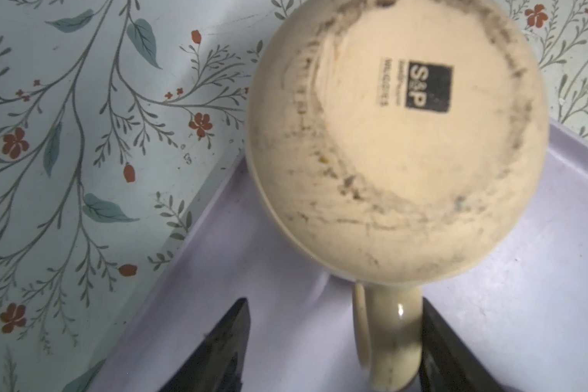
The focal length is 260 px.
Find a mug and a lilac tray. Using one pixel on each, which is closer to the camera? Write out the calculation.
Mug: at (397, 110), depth ≈ 6.0 cm
Lilac tray: at (575, 313), depth ≈ 14.2 cm
Compare the depths: 6.0 < 14.2
Closer to the camera: mug
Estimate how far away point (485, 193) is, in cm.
5.9
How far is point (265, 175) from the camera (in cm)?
7.0
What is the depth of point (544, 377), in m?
0.14
